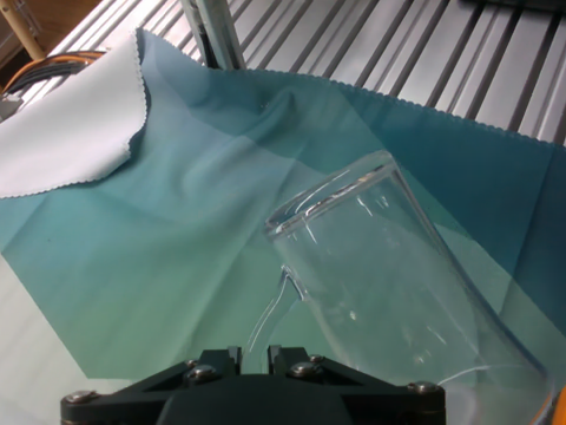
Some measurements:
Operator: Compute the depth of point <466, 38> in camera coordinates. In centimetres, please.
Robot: 58.7 centimetres
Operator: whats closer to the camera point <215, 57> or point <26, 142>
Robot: point <215, 57>
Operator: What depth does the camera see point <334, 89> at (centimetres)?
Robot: 53.8 centimetres
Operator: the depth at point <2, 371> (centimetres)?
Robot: 45.5 centimetres
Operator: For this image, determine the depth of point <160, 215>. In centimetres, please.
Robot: 52.0 centimetres
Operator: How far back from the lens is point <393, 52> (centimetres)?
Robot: 59.4 centimetres
